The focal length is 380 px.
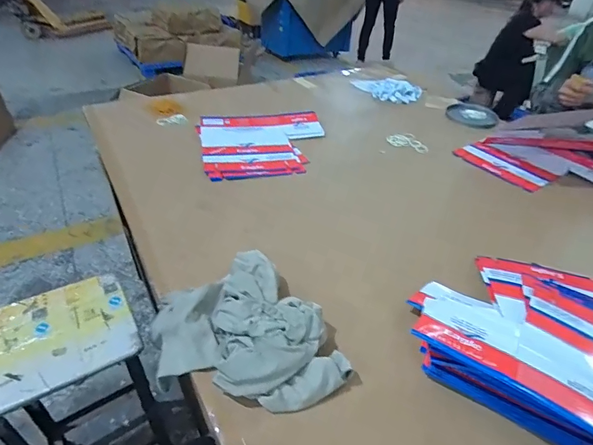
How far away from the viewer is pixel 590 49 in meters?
1.109

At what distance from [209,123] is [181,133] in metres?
0.133

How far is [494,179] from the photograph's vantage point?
986 millimetres

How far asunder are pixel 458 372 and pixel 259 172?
62.8 centimetres

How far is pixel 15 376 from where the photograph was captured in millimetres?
647

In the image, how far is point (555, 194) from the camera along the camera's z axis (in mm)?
928

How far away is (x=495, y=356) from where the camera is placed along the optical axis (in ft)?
1.499

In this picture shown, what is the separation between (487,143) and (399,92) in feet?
1.338

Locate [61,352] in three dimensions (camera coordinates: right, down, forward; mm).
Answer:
(-423, 234, 685)

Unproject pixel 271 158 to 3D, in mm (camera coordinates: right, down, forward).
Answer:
(-66, -169, 1003)

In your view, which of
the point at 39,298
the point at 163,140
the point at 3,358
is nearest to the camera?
the point at 3,358

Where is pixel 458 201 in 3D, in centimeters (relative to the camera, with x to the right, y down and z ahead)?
(37.3, -4.8, 88.0)

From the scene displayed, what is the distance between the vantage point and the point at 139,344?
0.722 meters

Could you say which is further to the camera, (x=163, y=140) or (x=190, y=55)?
(x=190, y=55)

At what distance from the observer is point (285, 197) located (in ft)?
2.858

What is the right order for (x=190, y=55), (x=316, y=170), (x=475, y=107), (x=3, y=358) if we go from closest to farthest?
(x=3, y=358), (x=316, y=170), (x=475, y=107), (x=190, y=55)

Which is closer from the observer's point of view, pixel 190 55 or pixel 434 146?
pixel 434 146

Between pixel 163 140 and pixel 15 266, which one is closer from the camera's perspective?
pixel 163 140

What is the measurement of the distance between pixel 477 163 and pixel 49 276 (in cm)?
163.1

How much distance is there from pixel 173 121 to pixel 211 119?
4.97 inches

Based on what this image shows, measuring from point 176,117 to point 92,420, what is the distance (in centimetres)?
88.6

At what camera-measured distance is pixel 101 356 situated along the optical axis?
0.684 meters

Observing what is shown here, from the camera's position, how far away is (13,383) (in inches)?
24.99
